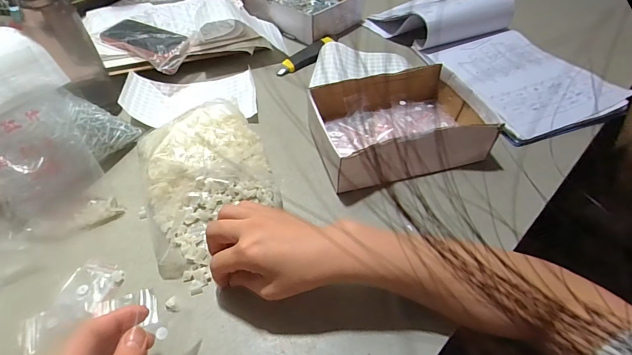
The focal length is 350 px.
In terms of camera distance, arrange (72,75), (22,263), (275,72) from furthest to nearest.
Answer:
(275,72), (72,75), (22,263)

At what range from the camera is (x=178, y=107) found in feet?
1.923

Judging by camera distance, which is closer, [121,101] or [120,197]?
[120,197]

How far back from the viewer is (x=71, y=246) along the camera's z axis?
0.414m

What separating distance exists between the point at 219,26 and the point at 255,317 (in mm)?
564

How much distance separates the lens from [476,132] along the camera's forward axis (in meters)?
0.463

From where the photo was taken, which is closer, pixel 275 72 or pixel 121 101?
pixel 121 101

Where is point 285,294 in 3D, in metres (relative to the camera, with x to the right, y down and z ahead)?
(-0.029, 0.108, 0.327)

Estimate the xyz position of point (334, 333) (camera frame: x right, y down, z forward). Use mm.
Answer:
(18, 153, 352)

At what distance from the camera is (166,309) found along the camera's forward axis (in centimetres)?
36.4

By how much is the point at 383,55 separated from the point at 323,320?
0.475 meters

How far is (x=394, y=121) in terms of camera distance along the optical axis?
0.527 metres

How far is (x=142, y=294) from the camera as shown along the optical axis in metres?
0.375

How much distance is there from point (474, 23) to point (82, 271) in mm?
750

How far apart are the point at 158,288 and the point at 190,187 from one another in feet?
0.413

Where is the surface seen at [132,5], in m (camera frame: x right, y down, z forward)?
(-0.398, -0.372, 0.724)

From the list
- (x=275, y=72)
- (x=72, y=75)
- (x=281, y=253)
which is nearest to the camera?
(x=281, y=253)

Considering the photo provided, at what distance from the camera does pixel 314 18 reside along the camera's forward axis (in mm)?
670

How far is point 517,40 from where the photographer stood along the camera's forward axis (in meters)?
0.688

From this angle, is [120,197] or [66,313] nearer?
[66,313]

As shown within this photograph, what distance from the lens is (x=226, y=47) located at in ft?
2.111

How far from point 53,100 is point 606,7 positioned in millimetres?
1118

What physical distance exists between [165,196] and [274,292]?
200 mm
